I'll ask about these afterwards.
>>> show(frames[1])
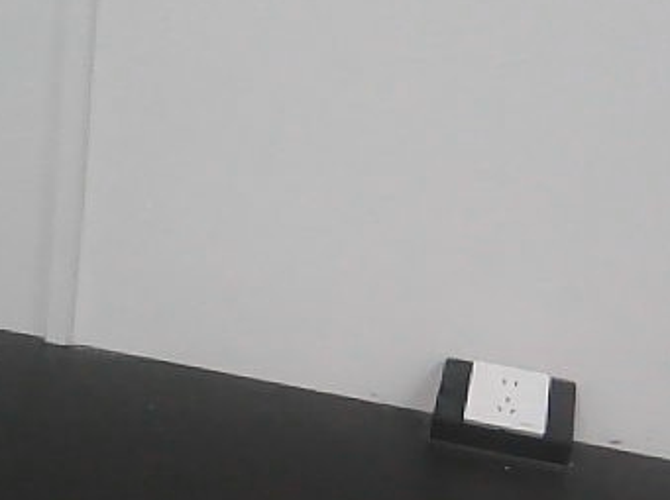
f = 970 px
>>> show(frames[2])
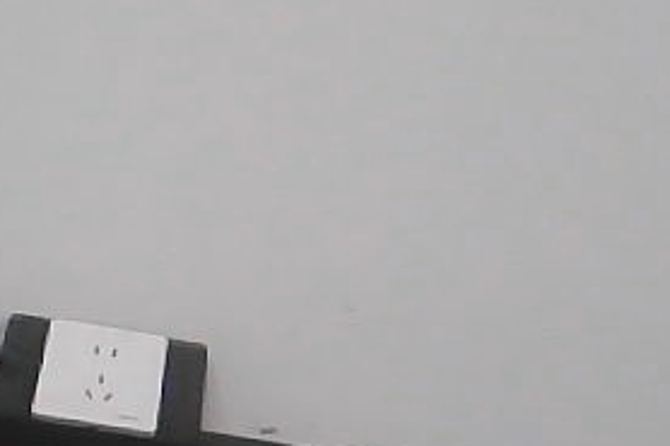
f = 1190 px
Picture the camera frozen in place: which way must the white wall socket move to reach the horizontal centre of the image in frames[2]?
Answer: right
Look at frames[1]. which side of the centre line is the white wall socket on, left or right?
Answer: right
